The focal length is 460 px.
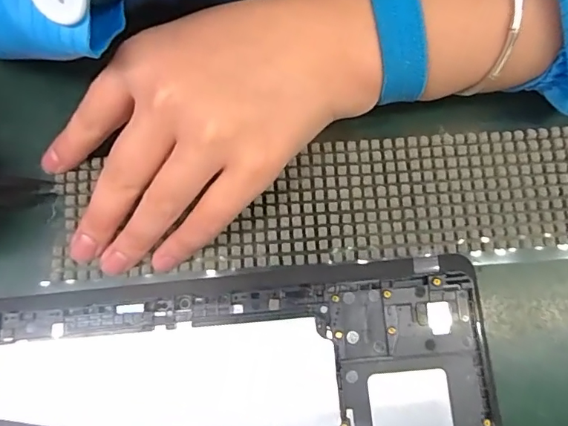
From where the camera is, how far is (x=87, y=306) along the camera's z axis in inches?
7.60

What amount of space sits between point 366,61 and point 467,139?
7.3 centimetres

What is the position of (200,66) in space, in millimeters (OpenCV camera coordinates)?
(-31, -54, 173)

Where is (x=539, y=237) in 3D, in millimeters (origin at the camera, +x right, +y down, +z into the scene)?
(120, 12, 211)

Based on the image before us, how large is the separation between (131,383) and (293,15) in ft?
0.52

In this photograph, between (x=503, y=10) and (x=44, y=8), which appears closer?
(x=44, y=8)

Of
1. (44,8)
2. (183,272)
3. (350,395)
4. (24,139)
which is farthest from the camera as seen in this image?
(24,139)

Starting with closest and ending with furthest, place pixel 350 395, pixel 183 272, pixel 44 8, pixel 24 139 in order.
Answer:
pixel 44 8 → pixel 350 395 → pixel 183 272 → pixel 24 139

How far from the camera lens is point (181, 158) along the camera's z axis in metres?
0.18

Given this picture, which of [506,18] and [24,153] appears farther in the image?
[24,153]

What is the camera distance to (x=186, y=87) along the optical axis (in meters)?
0.17

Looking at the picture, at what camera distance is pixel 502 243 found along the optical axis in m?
0.21

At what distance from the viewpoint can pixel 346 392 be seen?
180 millimetres

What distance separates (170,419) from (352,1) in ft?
0.59

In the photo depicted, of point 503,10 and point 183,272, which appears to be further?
point 183,272

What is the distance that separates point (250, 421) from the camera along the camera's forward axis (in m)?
0.18

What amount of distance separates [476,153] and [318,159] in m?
0.08

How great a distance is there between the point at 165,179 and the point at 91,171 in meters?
0.06

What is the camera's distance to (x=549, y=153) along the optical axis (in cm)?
21.7

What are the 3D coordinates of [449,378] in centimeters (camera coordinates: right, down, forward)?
(6.6, 6.6, 18.0)

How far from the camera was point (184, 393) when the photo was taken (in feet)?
0.60

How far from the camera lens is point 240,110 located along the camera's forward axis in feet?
0.57

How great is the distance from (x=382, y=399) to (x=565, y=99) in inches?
6.16
